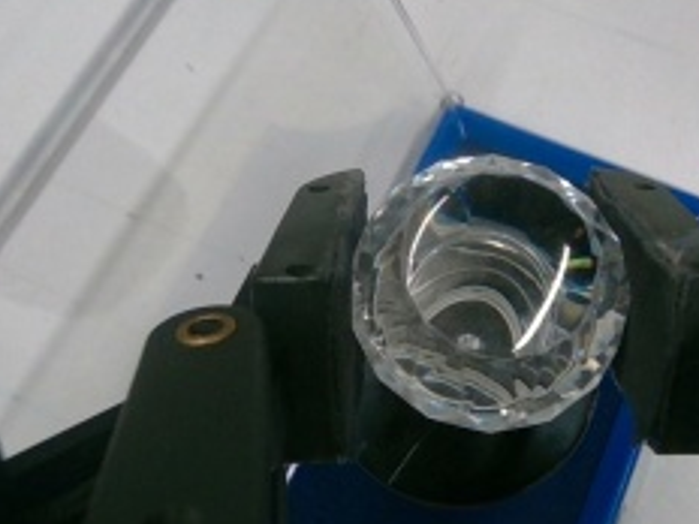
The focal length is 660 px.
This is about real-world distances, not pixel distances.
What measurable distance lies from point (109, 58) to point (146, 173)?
0.149 feet

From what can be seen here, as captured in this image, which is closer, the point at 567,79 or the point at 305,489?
the point at 305,489

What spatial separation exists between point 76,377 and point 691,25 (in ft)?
0.714

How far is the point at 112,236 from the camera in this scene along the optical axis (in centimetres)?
20.7

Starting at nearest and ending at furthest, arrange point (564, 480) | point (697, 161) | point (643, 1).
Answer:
point (564, 480) < point (697, 161) < point (643, 1)

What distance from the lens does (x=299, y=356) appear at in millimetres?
78

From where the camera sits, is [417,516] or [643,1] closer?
[417,516]

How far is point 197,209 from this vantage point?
0.676ft

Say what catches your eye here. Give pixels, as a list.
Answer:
- faceted crystal stamp (489, 293)

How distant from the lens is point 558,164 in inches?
6.97

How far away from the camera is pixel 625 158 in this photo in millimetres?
191

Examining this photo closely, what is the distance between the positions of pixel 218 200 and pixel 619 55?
5.31 inches

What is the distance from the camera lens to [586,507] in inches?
5.86

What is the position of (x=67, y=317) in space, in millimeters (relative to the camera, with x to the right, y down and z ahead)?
(-80, 16, 201)

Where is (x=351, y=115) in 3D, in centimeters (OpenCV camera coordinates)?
(0.1, -4.6, 20.9)

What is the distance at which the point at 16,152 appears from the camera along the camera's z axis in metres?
0.222

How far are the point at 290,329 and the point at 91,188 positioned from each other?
6.19 inches

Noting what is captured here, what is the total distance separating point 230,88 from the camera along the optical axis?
0.716ft
